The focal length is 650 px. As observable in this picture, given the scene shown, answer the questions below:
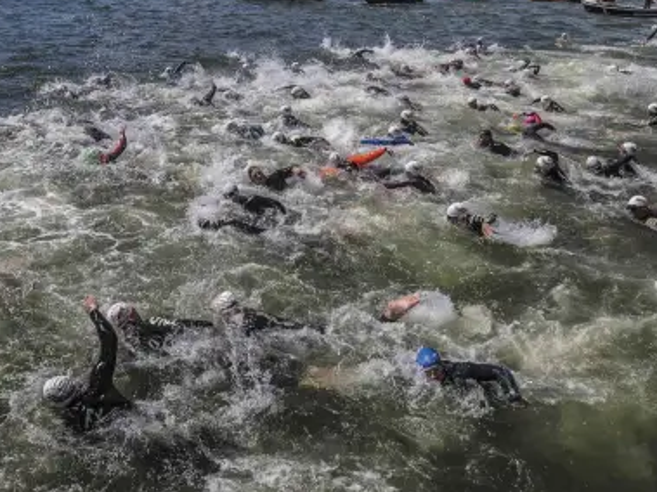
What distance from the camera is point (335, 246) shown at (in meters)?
12.9

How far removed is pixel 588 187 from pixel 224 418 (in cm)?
1162

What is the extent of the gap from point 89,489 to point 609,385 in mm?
6787

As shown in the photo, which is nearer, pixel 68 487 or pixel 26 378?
pixel 68 487

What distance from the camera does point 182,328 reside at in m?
9.68

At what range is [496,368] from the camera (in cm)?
868

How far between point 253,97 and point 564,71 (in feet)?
53.7

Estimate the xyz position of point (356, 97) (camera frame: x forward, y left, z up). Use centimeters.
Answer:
(2478, -108, 578)

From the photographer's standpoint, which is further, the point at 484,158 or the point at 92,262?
the point at 484,158

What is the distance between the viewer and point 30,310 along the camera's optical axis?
10552mm

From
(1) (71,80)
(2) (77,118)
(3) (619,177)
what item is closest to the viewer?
(3) (619,177)

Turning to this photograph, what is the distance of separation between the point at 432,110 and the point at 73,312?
16.3 meters

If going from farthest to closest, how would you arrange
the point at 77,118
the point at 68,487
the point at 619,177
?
1. the point at 77,118
2. the point at 619,177
3. the point at 68,487

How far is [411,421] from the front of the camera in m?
8.37

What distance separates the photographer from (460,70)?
1204 inches

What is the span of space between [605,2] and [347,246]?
5230 centimetres

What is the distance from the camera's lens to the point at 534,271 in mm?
12123

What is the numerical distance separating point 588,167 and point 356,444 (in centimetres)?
1212

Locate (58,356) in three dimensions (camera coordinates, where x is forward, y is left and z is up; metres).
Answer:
(9.52, 3.91, -1.57)

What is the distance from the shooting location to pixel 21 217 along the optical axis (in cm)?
1357

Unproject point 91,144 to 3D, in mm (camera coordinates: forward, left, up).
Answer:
(18001, 6630, 2857)

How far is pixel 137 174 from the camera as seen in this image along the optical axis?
53.3 ft

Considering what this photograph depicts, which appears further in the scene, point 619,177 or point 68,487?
point 619,177
